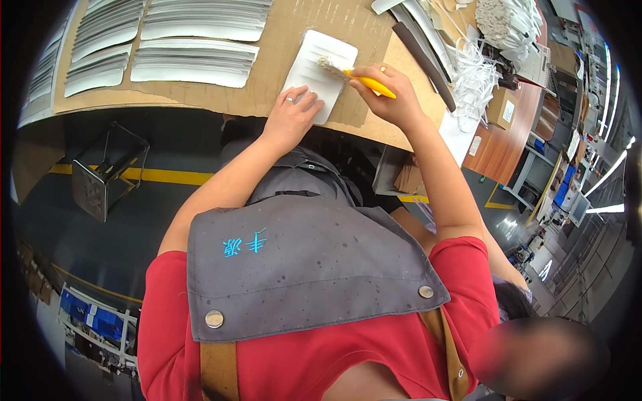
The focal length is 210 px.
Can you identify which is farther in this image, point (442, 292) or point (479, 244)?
point (479, 244)

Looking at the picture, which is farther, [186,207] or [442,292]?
[186,207]

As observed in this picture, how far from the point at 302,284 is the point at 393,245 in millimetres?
102

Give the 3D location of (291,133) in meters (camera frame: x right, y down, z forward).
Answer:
(-0.058, -0.100, 0.330)

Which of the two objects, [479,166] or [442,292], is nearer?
[442,292]

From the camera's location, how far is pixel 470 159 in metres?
0.584

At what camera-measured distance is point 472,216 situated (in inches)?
10.18

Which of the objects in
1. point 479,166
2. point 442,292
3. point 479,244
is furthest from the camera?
point 479,166

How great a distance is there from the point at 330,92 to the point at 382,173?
1.458 ft

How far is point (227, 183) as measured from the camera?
0.276m

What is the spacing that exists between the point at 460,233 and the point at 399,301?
194mm

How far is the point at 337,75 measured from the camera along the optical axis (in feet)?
1.120

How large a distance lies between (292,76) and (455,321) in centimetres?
42.4

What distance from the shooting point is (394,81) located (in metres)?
0.228

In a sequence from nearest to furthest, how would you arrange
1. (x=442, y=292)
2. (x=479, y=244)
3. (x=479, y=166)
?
(x=442, y=292), (x=479, y=244), (x=479, y=166)

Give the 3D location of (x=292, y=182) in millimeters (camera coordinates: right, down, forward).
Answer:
(-60, -21, 365)

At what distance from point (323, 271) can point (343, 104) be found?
0.344 metres

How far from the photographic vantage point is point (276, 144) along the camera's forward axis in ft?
1.061

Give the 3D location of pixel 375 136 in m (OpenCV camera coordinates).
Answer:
(0.108, -0.127, 0.434)

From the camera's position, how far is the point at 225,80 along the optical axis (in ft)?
0.965

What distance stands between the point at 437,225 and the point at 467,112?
1.302 ft

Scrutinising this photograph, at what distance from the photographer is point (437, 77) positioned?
0.387 metres

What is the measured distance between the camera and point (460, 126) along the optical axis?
0.483 metres
